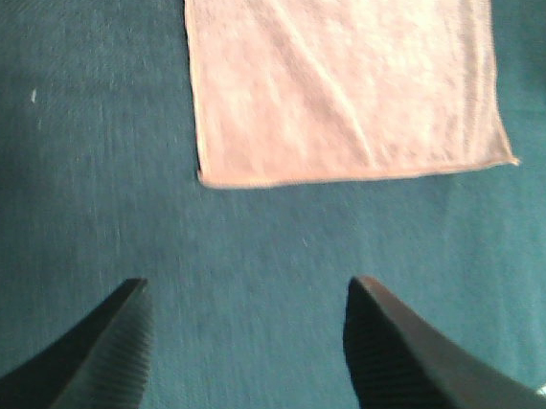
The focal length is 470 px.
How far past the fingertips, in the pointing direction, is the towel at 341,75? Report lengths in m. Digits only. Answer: 0.227
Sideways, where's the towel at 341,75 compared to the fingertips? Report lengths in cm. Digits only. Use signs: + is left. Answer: -6.7
